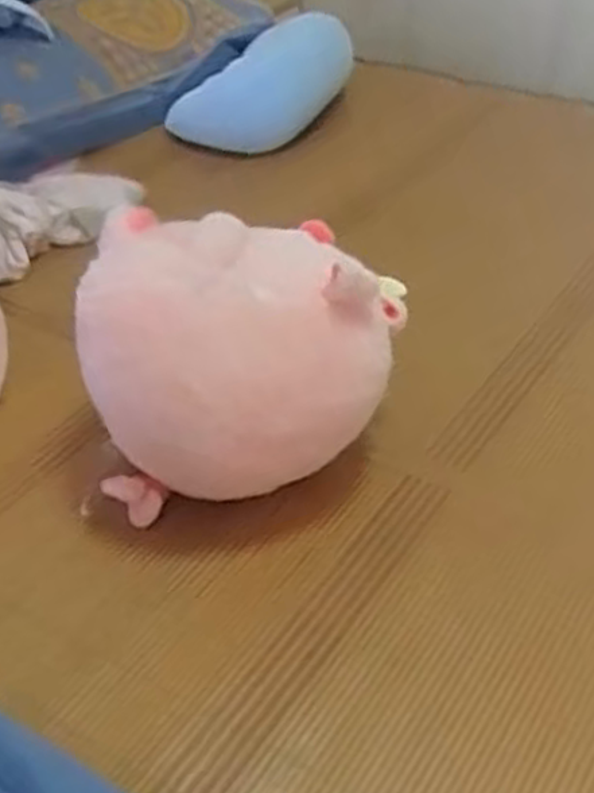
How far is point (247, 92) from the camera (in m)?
1.450
